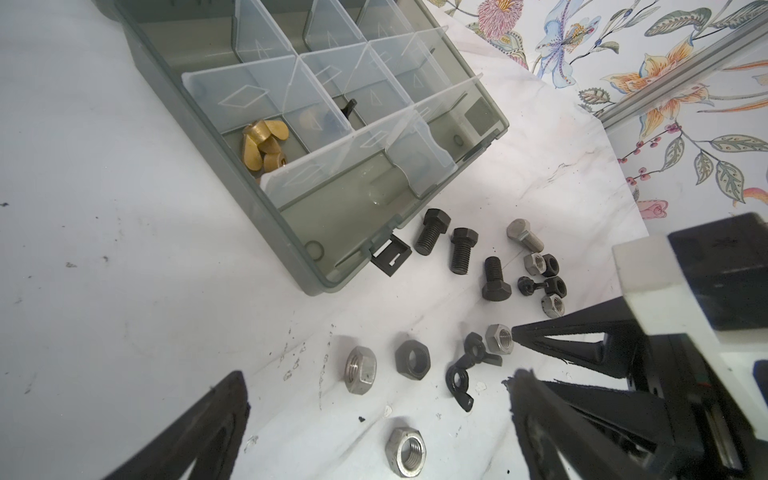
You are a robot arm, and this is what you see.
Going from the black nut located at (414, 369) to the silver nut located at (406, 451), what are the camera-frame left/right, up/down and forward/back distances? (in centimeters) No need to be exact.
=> Left 1cm; down 4cm; back 2cm
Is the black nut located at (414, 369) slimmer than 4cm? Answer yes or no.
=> Yes
